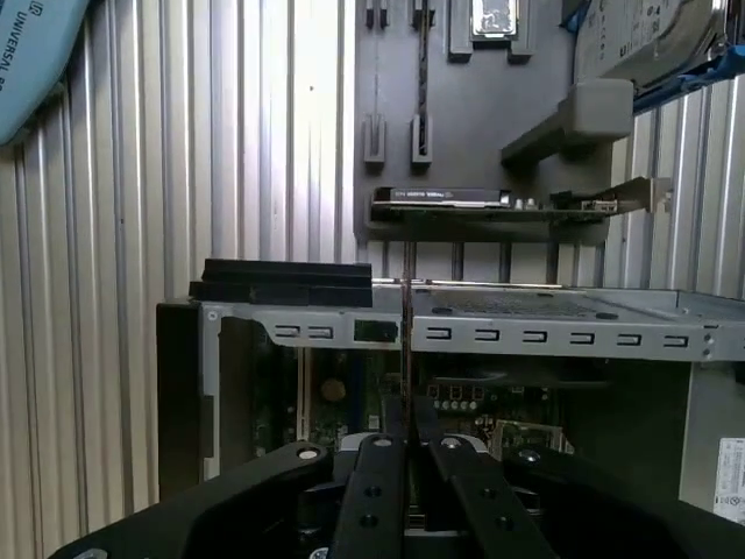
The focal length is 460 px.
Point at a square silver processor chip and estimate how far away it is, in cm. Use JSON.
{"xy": [492, 28], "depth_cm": 34.0}
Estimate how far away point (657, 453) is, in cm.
25.2
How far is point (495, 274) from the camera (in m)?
0.378
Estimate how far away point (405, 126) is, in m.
0.356
